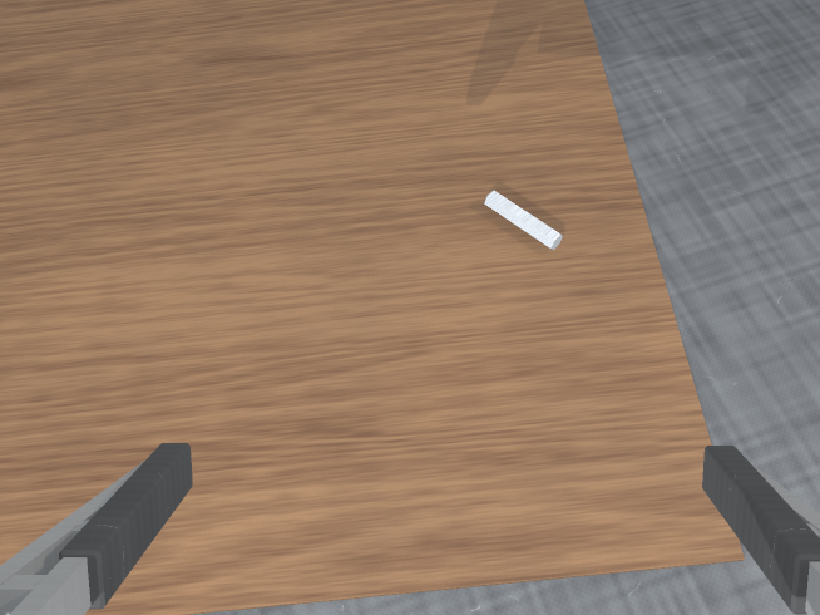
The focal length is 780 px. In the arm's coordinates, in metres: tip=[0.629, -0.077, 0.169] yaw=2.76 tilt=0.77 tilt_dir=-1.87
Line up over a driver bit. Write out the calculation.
Driver bit: pixel (523, 220)
Spot straight below the gripper: below the image
Gap right in the image ≈ 0.024 m
Gap up in the image ≈ 0.169 m
Image right, in the arm's axes = (cos(yaw), sin(yaw)) = (cos(2.76), sin(2.76)) = (-0.928, 0.372)
Image up, in the arm's axes = (-sin(yaw), cos(yaw)) = (-0.372, -0.928)
Move = gap right × image right + gap up × image up = 0.024 × (-0.928, 0.372) + 0.169 × (-0.372, -0.928) = (-0.085, -0.148) m
Goal = tip + move = (0.629, -0.077) + (-0.085, -0.148) = (0.544, -0.225) m
Distance to move = √((-0.085)² + (-0.148)²) = 0.171 m
Lined up to begin with (within 0.02 m)? 0.171 ≥ 0.02, so no
